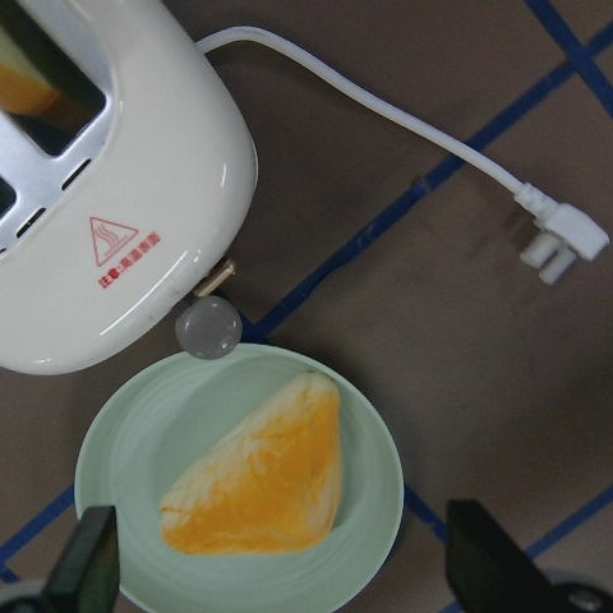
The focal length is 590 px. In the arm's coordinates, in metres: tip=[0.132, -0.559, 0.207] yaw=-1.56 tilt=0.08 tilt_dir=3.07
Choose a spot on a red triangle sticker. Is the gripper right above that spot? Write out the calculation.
Red triangle sticker: pixel (111, 235)
Going straight down, the gripper lands at: (259, 352)
Gap right in the picture ≈ -0.050 m
Gap up in the picture ≈ 0.076 m
Picture right, in the arm's axes = (cos(yaw), sin(yaw)) = (cos(-1.56), sin(-1.56)) = (0.011, -1.000)
Picture up, in the arm's axes = (-sin(yaw), cos(yaw)) = (1.000, 0.011)
Move = gap right · picture right + gap up · picture up = -0.050 · (0.011, -1.000) + 0.076 · (1.000, 0.011) = (0.075, 0.051) m
New position = tip + move = (0.132, -0.559) + (0.075, 0.051) = (0.207, -0.508) m
Length of the move = √(0.075² + 0.051²) = 0.091 m
Lined up (within 0.02 m)? 0.091 ≥ 0.02, so no
